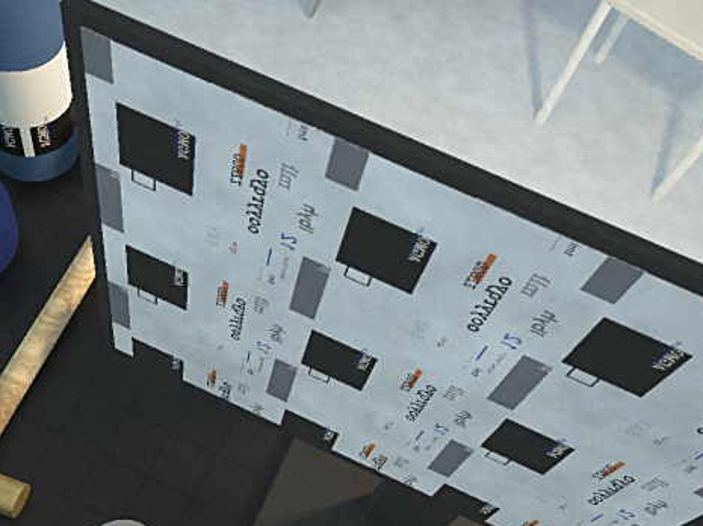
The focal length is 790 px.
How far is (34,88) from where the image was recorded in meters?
0.694

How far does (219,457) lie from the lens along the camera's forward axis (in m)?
0.687

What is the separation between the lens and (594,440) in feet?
1.359

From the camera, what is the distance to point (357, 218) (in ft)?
1.133

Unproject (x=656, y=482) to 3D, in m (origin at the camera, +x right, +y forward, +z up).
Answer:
(0.161, 0.424, -0.116)

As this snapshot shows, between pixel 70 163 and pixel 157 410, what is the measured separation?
288mm

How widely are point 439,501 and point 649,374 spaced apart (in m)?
0.243

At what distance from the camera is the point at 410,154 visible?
304mm

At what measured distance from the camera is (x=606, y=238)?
0.983 ft

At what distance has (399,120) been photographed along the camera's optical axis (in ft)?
6.976

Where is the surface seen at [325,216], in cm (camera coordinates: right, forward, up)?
(-1.2, 35.3, 2.1)

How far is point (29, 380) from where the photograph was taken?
0.672 m

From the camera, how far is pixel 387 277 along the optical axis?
14.61 inches

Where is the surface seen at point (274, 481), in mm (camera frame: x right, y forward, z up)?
(-66, 675, -186)
